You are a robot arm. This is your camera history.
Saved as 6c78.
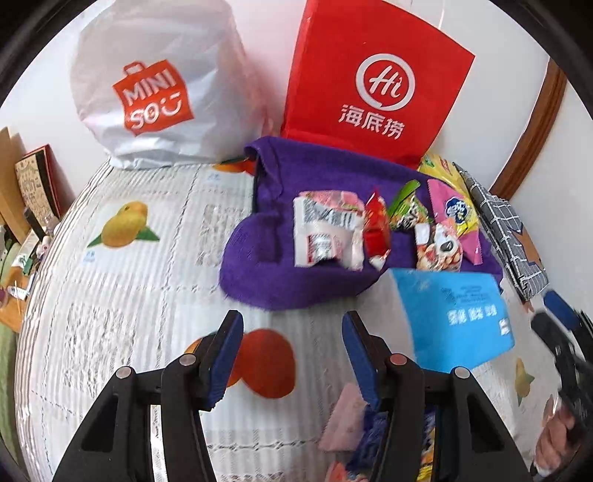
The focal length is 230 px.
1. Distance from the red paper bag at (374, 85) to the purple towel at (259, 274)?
27.0 cm
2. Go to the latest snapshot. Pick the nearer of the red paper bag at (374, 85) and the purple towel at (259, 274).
The purple towel
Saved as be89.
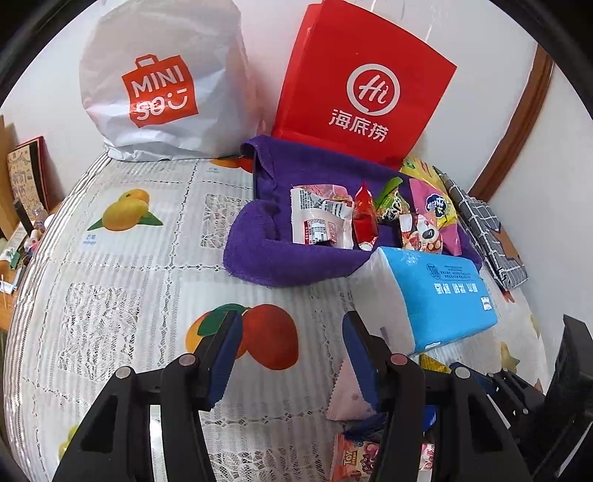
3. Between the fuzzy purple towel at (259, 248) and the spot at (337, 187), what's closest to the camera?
The fuzzy purple towel at (259, 248)
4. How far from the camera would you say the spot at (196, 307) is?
15.8 cm
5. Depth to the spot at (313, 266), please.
18.0 cm
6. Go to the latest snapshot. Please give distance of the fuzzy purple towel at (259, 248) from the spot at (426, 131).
52.2 cm
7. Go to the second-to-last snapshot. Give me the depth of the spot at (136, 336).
13.5 cm
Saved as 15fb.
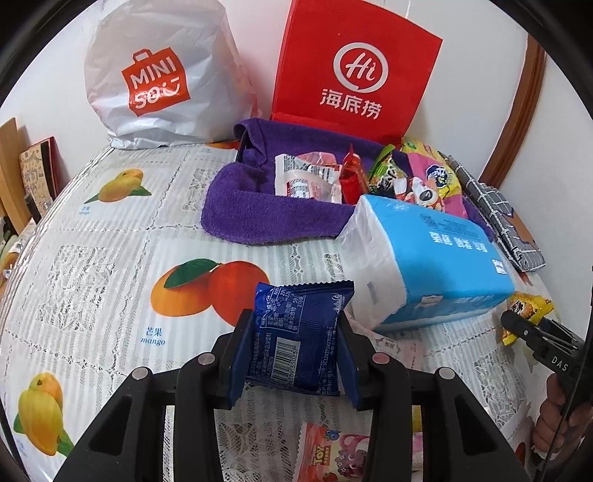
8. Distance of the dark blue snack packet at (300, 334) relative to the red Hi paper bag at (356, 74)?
34.2 cm
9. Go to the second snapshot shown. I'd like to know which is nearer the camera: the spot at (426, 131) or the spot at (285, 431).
The spot at (285, 431)
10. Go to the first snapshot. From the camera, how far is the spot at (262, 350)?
15.4 cm
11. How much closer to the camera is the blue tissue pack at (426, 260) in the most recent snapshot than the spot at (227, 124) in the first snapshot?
11.1 cm
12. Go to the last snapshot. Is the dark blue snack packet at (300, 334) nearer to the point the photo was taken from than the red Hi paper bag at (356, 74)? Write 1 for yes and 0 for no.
1
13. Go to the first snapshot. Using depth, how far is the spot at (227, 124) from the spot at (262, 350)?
24.2 cm
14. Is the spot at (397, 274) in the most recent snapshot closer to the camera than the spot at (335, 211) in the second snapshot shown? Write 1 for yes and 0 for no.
1
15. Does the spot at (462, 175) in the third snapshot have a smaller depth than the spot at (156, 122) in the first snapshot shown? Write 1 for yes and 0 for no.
0
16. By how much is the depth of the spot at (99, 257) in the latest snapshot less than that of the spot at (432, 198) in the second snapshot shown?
14.5 cm
